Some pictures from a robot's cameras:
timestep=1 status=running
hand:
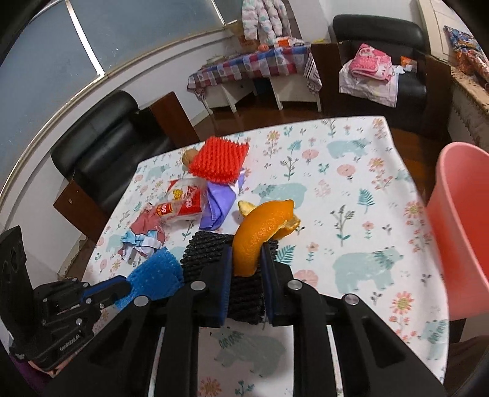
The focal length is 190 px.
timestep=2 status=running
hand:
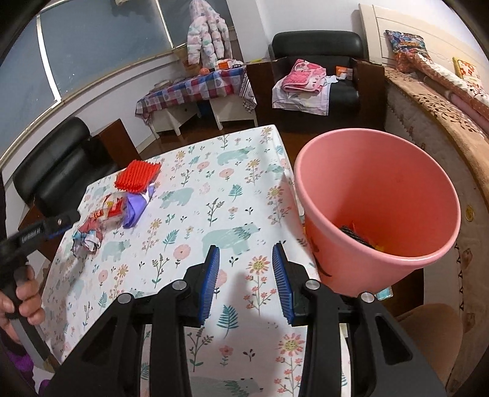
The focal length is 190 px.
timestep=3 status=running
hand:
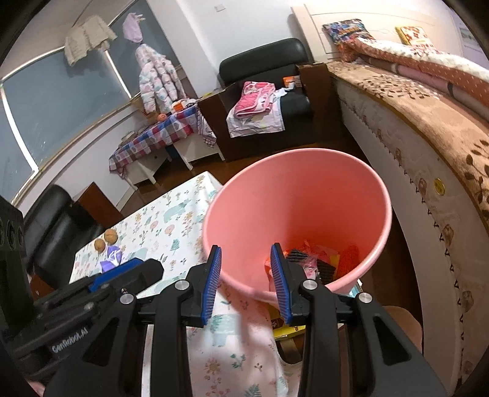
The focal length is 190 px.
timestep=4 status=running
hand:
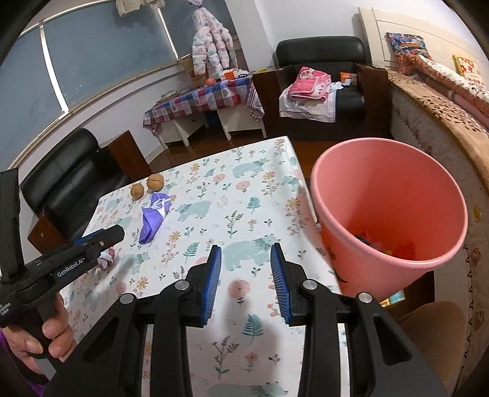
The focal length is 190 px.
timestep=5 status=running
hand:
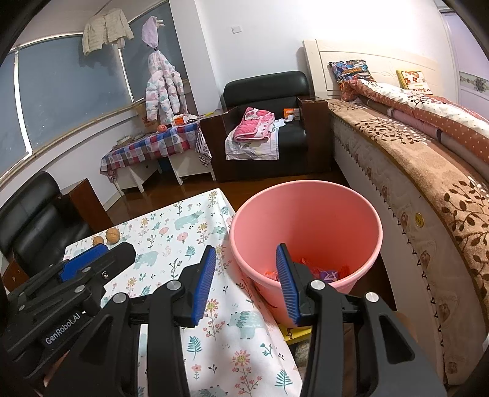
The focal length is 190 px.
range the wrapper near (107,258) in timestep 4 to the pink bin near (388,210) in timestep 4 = 50.3 centimetres
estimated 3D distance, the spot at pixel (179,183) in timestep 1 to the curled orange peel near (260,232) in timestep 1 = 17.3 centimetres
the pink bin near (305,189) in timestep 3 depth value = 30.6 centimetres
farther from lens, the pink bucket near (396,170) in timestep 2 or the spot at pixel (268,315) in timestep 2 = The pink bucket near (396,170) in timestep 2
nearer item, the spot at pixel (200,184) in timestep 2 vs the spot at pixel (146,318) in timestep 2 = The spot at pixel (146,318) in timestep 2
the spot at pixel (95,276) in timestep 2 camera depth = 20.3 centimetres
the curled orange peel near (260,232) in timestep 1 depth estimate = 12.3 centimetres
